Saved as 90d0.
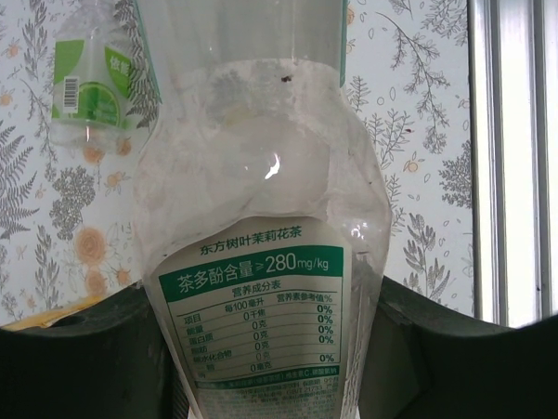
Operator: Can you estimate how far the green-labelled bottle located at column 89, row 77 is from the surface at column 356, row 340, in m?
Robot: 0.341 m.
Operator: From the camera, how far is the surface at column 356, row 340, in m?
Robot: 0.093 m.
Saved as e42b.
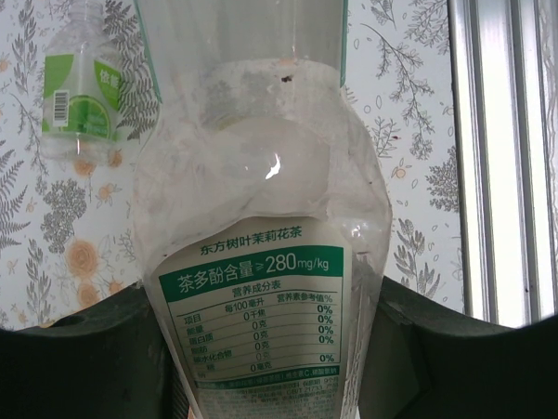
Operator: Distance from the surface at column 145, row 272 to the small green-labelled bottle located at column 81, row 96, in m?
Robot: 0.320 m.
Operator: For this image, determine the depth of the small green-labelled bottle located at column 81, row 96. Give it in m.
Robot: 0.329 m.
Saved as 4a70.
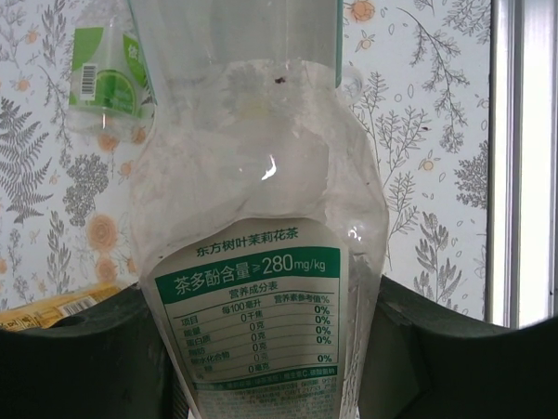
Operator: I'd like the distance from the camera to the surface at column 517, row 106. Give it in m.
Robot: 0.287 m.
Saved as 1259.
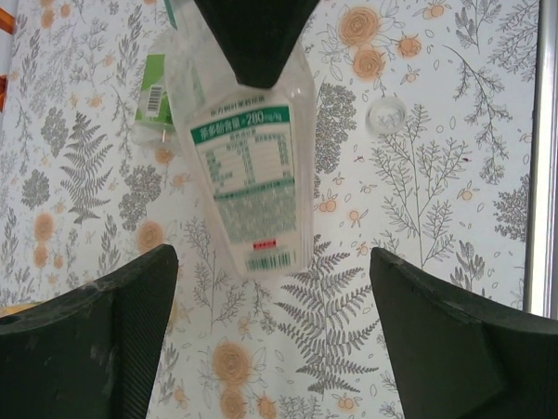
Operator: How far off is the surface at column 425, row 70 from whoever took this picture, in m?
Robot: 0.332 m.
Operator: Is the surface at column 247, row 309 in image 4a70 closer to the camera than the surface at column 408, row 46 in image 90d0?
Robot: Yes.
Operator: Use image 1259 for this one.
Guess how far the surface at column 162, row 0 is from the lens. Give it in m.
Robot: 0.457 m.
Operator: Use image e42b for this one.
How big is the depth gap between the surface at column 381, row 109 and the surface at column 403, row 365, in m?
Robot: 0.246 m.
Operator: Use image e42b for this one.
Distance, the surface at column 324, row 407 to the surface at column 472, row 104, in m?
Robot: 0.284 m.
